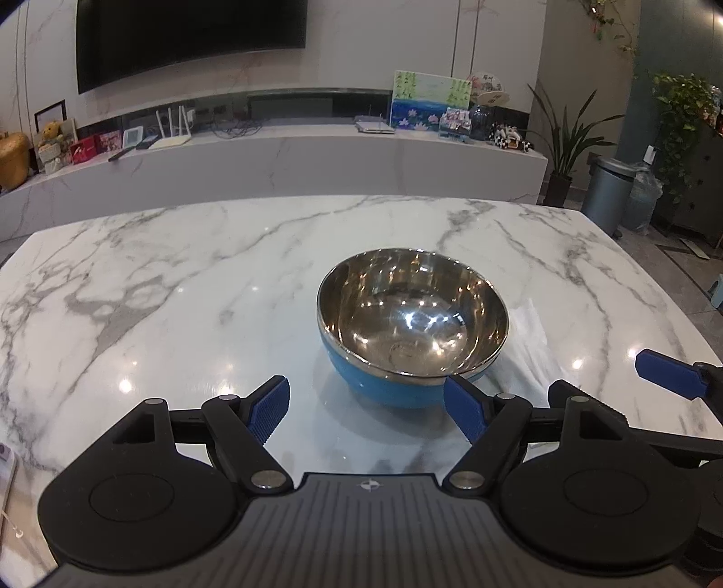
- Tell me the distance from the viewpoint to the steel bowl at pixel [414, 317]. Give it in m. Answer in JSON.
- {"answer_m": 0.254}
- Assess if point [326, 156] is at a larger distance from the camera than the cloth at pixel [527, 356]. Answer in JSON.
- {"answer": true}
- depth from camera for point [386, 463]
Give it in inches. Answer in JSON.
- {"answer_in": 8.0}
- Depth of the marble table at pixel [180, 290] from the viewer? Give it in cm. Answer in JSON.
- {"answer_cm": 32.1}
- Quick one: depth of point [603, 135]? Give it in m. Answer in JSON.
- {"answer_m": 1.509}
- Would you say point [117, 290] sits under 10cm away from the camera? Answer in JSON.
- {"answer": false}
